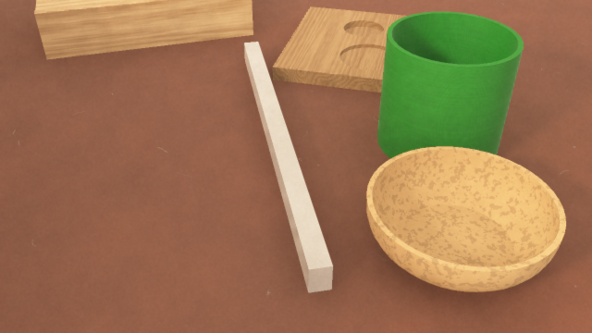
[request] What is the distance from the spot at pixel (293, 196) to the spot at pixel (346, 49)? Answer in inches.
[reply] 8.3 inches
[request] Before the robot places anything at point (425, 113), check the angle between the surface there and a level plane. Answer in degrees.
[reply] 90 deg
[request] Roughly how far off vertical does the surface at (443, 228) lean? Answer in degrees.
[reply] 90 deg
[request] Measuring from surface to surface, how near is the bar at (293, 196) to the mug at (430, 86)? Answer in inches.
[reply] 2.5 inches
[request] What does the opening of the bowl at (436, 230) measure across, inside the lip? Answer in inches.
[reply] 3.7 inches
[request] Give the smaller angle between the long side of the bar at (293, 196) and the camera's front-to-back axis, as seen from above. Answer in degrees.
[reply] 11 deg
